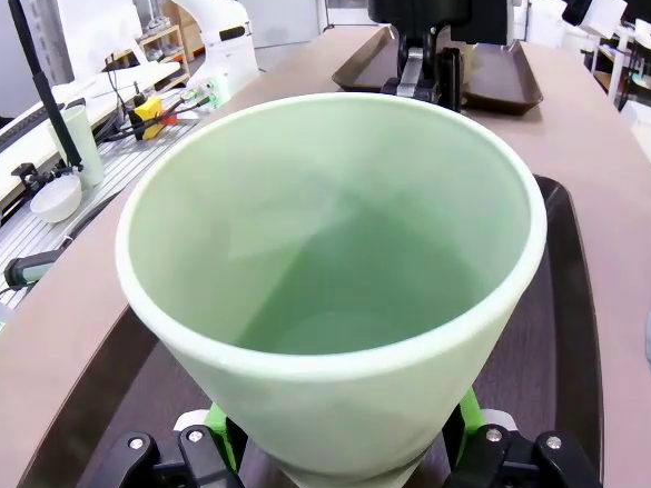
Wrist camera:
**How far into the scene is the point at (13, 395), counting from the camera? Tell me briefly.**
Its depth is about 8.9 inches.

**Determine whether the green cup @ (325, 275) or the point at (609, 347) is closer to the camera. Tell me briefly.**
Should be the green cup @ (325, 275).

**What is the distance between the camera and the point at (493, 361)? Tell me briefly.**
It's about 8.6 inches away.

